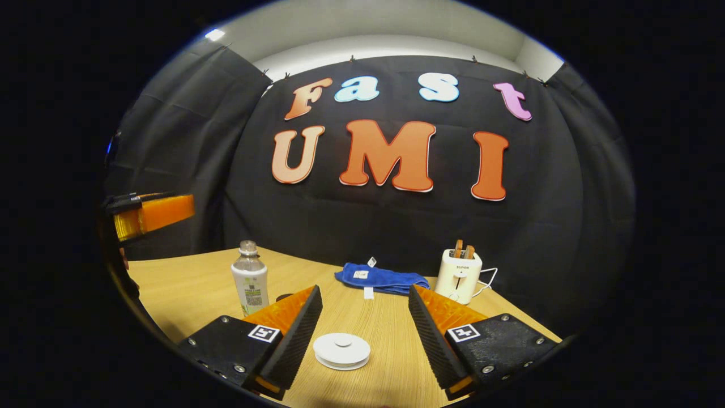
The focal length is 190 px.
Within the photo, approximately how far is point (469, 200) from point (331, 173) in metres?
0.539

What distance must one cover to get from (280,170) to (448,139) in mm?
730

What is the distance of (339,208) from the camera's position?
704mm

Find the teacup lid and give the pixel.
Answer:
(341, 350)

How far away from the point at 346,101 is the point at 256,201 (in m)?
0.716

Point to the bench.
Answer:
(391, 362)

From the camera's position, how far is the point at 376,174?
65.2cm

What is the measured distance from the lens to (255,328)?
61 mm

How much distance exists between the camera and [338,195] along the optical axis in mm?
702

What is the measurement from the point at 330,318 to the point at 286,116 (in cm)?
102.7

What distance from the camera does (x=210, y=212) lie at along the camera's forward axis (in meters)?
0.718

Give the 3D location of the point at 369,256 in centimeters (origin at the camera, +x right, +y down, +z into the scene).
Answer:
(2.1, 20.9, 68.1)

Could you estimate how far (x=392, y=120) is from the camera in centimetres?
63.4

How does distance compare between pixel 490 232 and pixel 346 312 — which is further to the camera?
pixel 490 232

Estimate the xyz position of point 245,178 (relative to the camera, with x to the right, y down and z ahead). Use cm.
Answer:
(-66.0, -19.4, 83.4)

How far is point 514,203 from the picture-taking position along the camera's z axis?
48.7 centimetres

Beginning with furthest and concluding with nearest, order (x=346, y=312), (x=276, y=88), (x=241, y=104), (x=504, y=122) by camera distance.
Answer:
(x=276, y=88), (x=241, y=104), (x=504, y=122), (x=346, y=312)

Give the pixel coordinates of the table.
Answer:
(187, 288)

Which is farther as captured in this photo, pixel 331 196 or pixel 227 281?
pixel 331 196

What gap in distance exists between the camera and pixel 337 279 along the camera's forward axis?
1.915 ft
